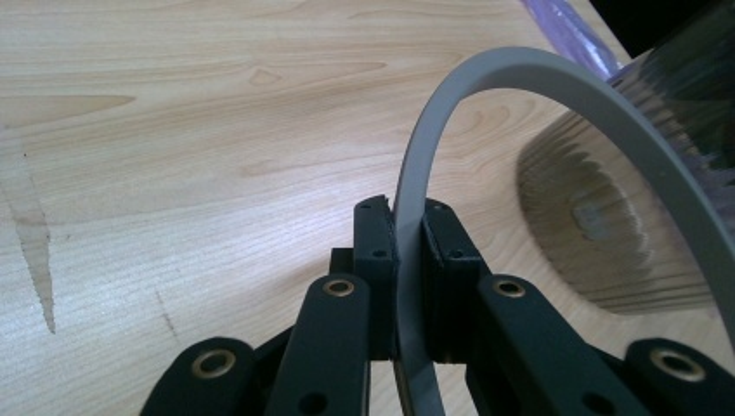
Give me the range from the camera to the point at 285,99. Use cm.

~23.1 cm

distance camera the point at 494,227
Use cm.

~27.2 cm

Taking 50 cm as the threshold, is the point at 394,113 beyond it from the camera? Reply YES or NO.

NO

How far from the point at 623,162 is the point at 494,227? Use cm.

~9.0 cm

how far away is the point at 623,162 from the camera in this shot
Use cm.

~23.7 cm

What distance separates the point at 685,151 from the camera? Use cm.

~21.1 cm

the camera and the point at 281,156 less than 50 cm apart? Reply YES or NO.

YES

